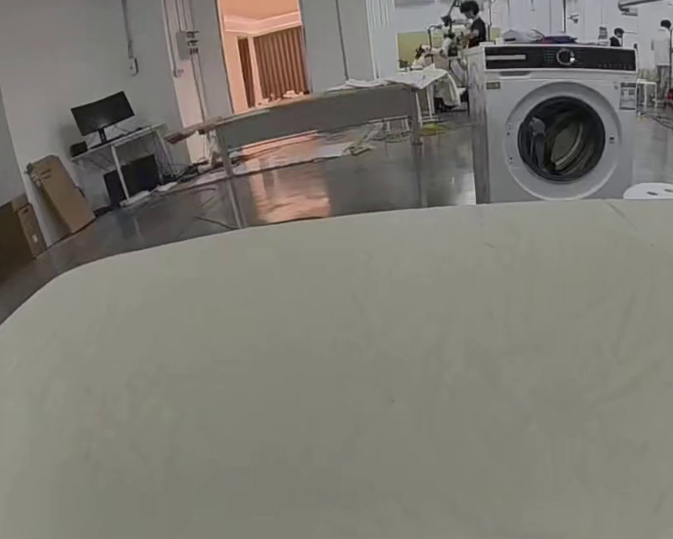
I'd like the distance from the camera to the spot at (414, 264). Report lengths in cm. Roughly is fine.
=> Approximately 52 cm.
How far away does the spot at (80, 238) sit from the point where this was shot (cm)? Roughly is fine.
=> Approximately 456 cm.
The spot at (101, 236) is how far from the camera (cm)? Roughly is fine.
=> 429 cm.
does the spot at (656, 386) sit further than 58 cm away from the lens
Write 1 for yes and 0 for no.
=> 0
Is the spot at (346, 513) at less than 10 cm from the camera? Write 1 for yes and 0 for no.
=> 0
